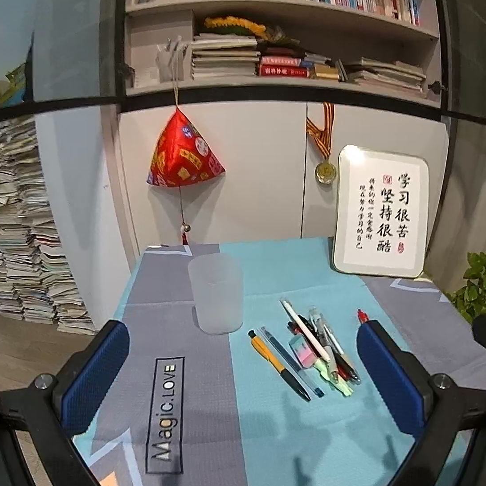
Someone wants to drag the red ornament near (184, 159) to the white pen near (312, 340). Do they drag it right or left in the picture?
right
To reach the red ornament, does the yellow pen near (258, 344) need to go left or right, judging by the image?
left
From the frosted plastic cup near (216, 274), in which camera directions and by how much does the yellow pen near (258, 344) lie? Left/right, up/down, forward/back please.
5.7 cm right; 9.3 cm down; 2.4 cm back
